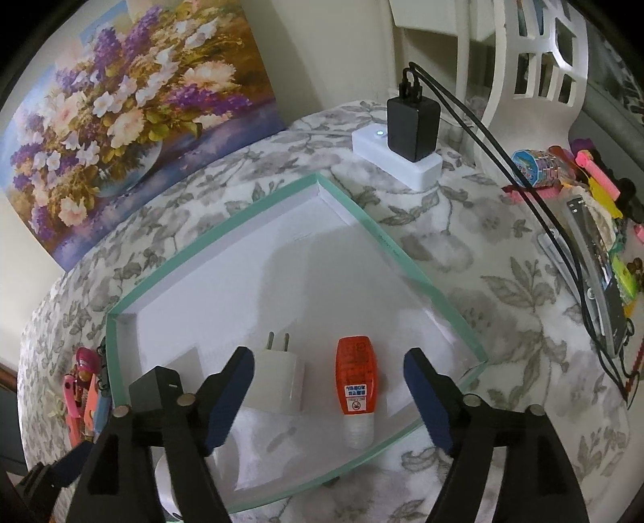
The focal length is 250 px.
[request] Looking at this photo, what's the depth of the spot at (168,164)?
[reply] 31.9 cm
[request] Give me the depth of the spot at (387,200).
[reply] 24.4 cm
[request] Is the spot at (134,235) less than 52 cm from the camera? (yes/no)
[reply] Yes
[request] How far off is the spot at (405,218) from whoever took this picture?
[reply] 22.9 cm
[request] depth from camera for the spot at (294,330)
[reply] 19.2 cm
